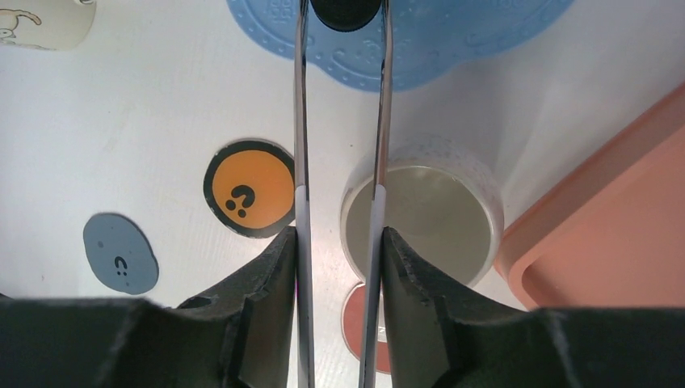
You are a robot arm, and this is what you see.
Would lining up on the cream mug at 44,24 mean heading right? No.
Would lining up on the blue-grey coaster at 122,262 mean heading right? No.
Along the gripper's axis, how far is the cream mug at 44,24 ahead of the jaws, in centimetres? 18.0 cm.
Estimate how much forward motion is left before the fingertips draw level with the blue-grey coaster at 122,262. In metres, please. 0.083 m.
